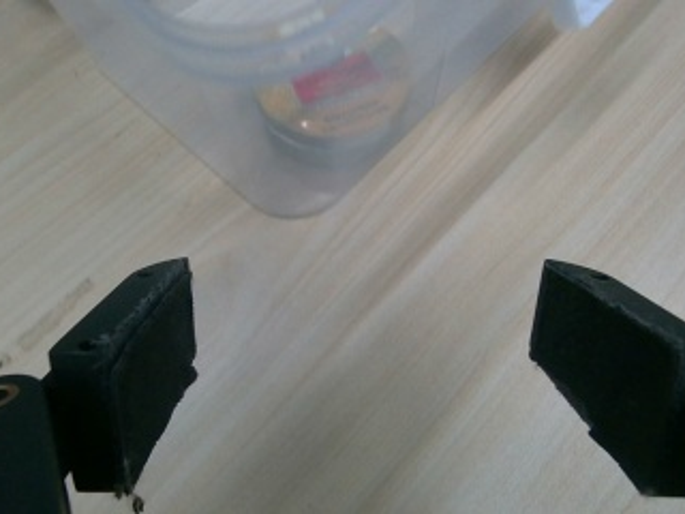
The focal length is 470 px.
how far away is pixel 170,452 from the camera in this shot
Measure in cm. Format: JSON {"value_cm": 17.4}
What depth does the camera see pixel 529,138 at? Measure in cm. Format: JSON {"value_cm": 22.1}
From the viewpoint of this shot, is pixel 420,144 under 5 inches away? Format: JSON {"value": false}
